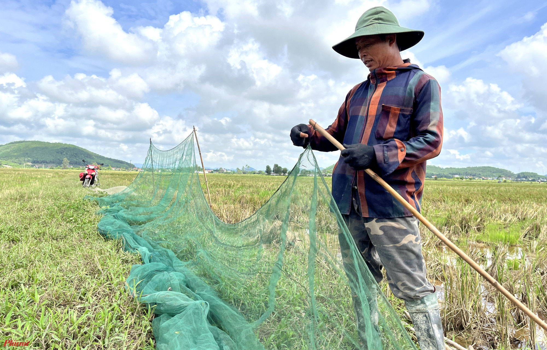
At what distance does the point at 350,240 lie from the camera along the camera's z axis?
64.5 inches

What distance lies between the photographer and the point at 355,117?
6.08 feet

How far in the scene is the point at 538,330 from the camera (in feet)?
7.80

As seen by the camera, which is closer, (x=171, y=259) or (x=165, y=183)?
(x=171, y=259)

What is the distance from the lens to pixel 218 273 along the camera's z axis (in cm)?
263

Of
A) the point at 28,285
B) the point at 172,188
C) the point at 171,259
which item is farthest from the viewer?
the point at 172,188

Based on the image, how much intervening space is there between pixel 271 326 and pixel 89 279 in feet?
5.59

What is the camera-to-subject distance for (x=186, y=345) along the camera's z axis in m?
1.78

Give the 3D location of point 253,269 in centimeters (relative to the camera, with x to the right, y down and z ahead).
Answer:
(-15, 69, 216)

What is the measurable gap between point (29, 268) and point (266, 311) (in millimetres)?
2427

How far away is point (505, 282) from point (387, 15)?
288 centimetres

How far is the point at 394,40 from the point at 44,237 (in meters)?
4.57

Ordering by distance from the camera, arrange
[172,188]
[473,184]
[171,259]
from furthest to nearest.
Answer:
[473,184] > [172,188] > [171,259]

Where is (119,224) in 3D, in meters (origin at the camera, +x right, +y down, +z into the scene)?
(-2.24, 0.73, 4.27)

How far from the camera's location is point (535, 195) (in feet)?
47.1

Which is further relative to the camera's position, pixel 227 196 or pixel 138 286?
pixel 227 196

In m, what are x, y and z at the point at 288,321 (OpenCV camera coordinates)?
(0.09, 0.88, 1.75)

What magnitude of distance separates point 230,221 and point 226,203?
2146mm

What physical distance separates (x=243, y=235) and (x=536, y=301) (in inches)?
110

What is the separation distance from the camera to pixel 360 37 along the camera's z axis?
1774mm

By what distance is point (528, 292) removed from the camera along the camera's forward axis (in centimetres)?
245

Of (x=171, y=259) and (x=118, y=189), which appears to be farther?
(x=118, y=189)

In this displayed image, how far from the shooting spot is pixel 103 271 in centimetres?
269
